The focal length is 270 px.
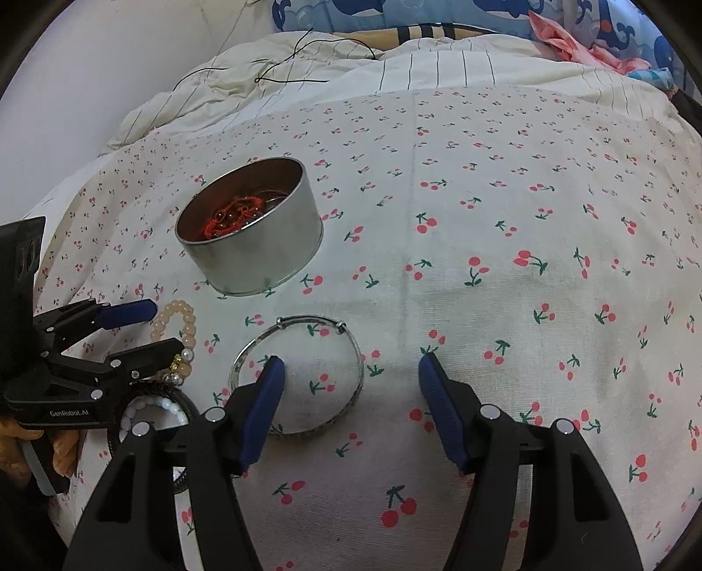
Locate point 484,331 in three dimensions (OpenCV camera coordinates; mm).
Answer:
(57, 15, 105)

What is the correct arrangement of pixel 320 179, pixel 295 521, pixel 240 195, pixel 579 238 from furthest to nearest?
pixel 320 179 → pixel 240 195 → pixel 579 238 → pixel 295 521

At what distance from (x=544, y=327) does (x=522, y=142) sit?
0.632 ft

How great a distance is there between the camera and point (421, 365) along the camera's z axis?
0.341 feet

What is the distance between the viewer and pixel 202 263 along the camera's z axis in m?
0.149

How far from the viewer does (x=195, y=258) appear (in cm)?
14.9

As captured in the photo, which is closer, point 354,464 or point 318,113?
point 354,464

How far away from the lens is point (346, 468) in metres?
0.094

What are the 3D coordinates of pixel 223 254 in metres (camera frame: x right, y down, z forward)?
(-0.072, -0.023, 0.138)

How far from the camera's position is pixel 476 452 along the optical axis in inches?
2.38

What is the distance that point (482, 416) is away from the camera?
2.73 inches

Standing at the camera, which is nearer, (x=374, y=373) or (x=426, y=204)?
(x=374, y=373)

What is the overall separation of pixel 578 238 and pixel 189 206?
0.855 ft

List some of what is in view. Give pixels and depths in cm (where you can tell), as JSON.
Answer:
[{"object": "silver bangle", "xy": [298, 374]}, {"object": "striped cream quilt", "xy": [395, 66], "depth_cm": 39.3}, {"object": "blue whale-print pillow", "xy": [438, 14]}, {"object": "thin black cable", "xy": [294, 53]}]

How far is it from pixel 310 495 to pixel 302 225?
14.2 centimetres

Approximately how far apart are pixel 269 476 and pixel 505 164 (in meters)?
0.252

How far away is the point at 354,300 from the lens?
135 mm

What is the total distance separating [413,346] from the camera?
0.113 metres
